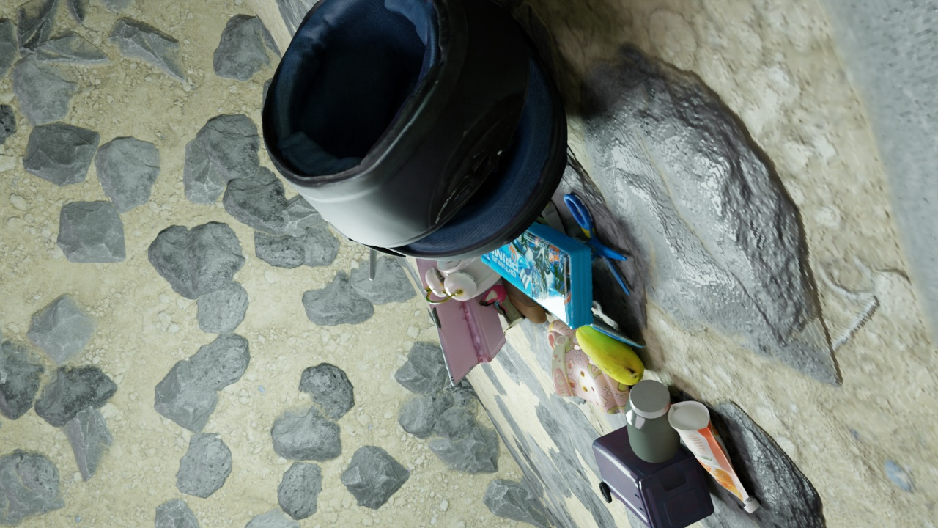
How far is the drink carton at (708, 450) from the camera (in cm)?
71.3
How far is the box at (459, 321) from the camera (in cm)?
114.6
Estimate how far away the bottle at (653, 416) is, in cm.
77.8
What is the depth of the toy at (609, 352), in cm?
79.4
